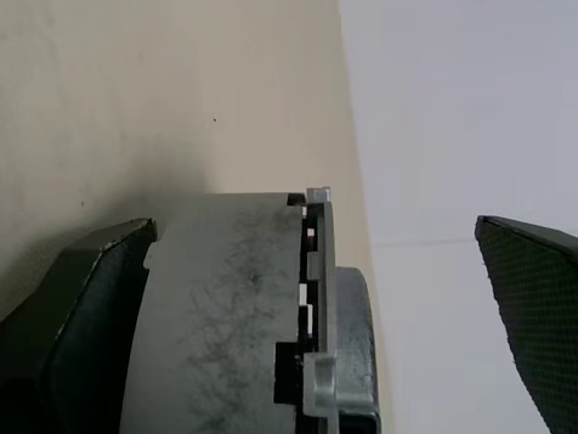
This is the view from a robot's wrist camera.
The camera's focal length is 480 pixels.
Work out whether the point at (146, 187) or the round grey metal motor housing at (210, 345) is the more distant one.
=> point at (146, 187)
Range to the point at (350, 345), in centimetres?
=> 8.2
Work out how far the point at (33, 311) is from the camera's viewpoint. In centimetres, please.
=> 6.4
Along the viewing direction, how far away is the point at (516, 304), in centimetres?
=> 9.0
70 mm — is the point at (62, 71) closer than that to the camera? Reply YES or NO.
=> NO
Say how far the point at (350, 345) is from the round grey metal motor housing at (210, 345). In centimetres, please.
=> 2.4
